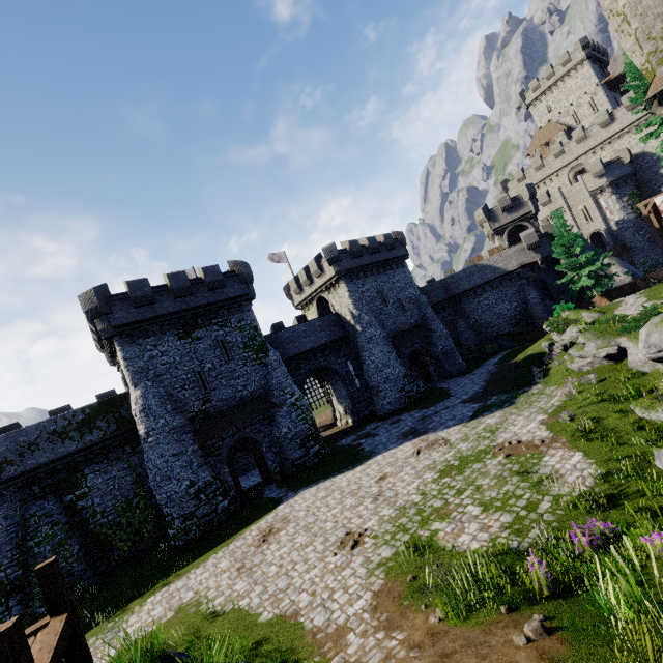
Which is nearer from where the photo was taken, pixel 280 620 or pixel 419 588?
pixel 419 588

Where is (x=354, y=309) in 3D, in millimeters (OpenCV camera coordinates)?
(2320, -2217, 33000)

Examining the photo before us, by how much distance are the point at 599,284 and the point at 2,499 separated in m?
47.6

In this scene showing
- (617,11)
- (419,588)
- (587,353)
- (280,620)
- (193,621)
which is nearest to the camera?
(419,588)

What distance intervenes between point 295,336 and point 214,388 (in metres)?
9.91

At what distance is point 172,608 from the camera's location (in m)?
13.0

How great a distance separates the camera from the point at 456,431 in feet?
61.1

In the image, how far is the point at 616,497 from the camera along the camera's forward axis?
9.24 m

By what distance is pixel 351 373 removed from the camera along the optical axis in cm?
3444

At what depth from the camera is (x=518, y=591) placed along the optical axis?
7.30 metres

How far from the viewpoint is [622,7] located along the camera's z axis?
61.2 feet

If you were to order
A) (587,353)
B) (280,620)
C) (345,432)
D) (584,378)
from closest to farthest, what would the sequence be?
(280,620) → (584,378) → (587,353) → (345,432)

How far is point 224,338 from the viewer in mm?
25359

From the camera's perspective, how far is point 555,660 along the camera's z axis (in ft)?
15.1

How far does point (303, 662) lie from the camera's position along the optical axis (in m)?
8.17

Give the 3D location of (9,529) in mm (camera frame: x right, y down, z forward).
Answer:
(-18724, 11548, 19297)

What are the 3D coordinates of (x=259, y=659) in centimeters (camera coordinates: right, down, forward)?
(-192, 873, 883)

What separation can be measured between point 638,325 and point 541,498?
1125 cm

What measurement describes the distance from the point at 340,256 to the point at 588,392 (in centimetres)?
2315

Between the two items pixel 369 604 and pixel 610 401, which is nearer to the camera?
pixel 369 604

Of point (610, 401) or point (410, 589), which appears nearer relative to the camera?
point (410, 589)

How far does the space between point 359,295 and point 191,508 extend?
22.7 metres

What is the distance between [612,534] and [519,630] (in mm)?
3736
